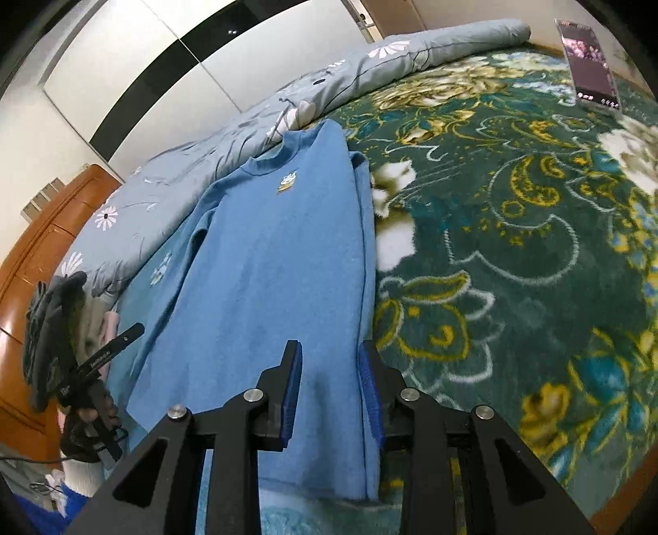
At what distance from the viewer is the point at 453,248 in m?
0.14

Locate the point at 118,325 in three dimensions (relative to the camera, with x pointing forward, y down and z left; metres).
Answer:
(0.481, 0.113, 0.546)

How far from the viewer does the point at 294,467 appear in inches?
4.60

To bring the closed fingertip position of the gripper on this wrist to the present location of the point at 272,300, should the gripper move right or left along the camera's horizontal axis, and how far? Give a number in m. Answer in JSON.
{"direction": "left", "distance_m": 0.046}

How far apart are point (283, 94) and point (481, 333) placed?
114.5 cm

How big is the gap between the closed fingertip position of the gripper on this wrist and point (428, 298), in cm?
6.3

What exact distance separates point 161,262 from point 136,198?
2.399ft

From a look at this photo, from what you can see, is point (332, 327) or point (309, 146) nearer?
point (332, 327)

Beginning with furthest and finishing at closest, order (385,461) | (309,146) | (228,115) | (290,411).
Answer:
1. (228,115)
2. (309,146)
3. (385,461)
4. (290,411)

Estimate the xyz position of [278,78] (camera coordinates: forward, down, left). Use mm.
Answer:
(1272, -1382, 333)

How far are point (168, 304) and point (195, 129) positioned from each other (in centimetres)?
171.9

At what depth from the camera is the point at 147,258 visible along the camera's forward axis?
568 mm

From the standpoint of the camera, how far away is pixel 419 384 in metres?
0.12

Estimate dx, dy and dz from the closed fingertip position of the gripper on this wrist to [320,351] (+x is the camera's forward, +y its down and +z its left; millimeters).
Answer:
(20, 5, 6)

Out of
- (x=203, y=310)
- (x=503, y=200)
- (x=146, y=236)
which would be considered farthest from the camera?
(x=146, y=236)

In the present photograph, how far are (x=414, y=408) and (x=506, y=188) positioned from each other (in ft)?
0.54

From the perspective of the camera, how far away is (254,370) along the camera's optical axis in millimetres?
171

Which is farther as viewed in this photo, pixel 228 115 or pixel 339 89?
pixel 228 115

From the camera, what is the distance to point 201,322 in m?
0.24

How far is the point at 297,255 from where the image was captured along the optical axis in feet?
0.69

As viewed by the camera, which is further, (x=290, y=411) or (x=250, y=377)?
(x=250, y=377)

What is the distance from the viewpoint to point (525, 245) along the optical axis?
114 mm

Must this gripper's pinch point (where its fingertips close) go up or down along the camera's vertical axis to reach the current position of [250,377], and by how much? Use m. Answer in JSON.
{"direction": "down", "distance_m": 0.033}

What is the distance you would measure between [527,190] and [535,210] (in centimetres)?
2.1

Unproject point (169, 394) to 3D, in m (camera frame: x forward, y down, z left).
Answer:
(0.206, 0.117, 0.165)

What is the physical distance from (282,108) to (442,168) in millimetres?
474

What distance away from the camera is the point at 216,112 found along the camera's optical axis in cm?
133.6
